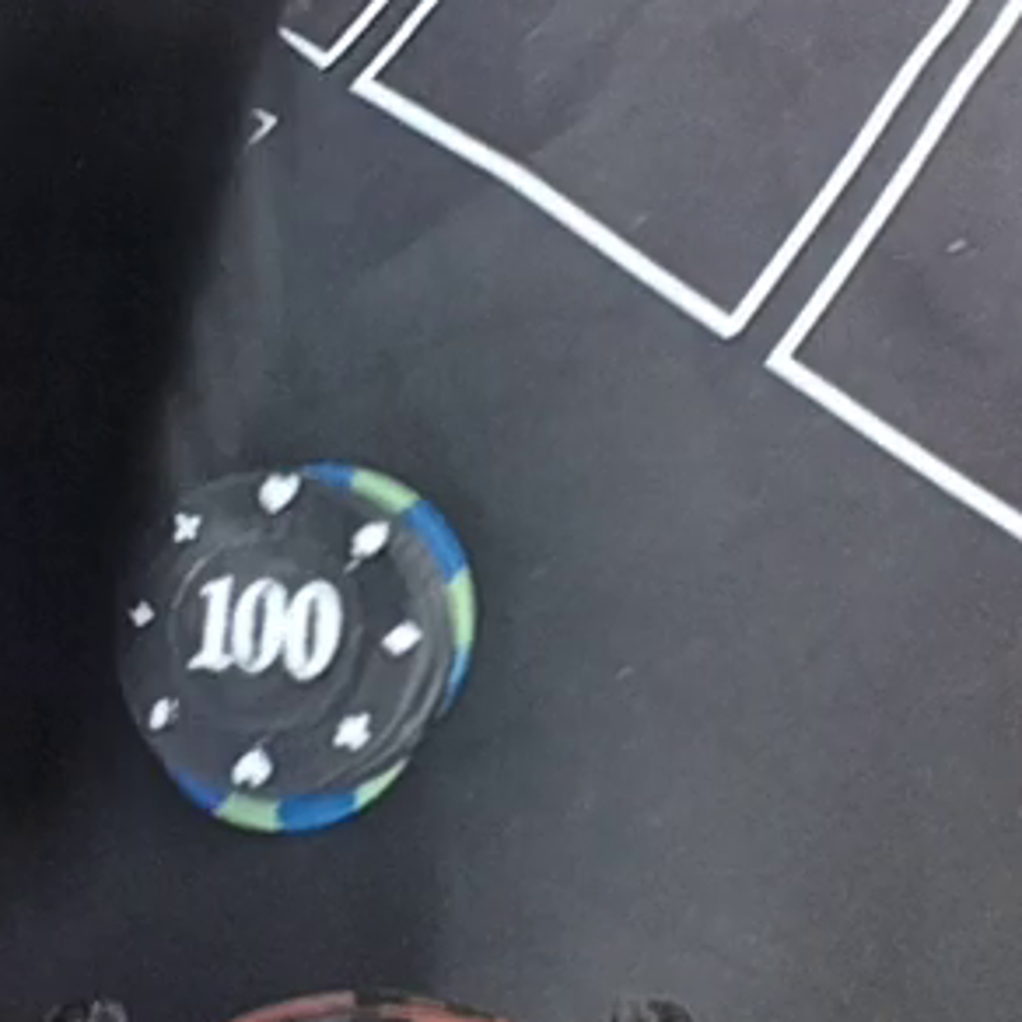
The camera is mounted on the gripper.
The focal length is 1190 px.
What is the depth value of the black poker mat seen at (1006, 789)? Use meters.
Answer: 0.132 meters
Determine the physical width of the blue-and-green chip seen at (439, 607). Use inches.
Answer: 1.6 inches
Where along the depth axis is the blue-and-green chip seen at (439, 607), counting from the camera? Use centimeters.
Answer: 13.6 centimeters
